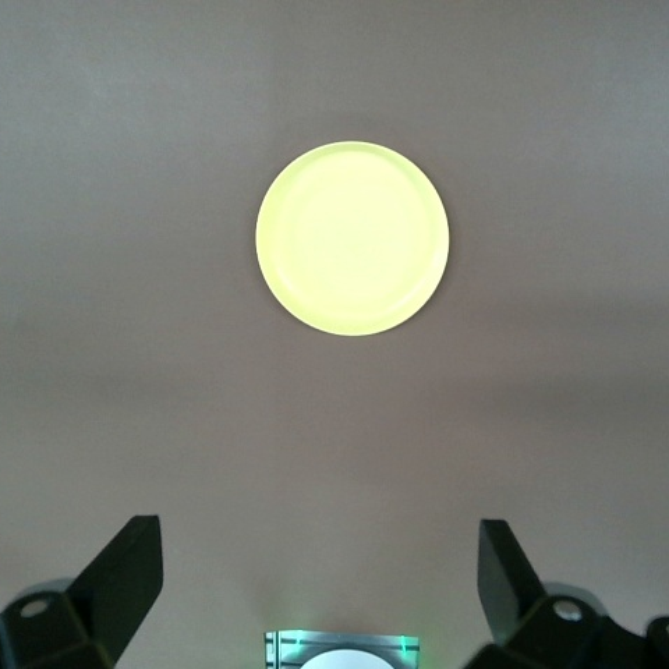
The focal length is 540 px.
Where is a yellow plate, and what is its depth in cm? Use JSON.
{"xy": [354, 237], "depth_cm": 52.9}
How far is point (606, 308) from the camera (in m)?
0.544
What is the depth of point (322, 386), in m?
0.578
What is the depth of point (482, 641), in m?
0.674
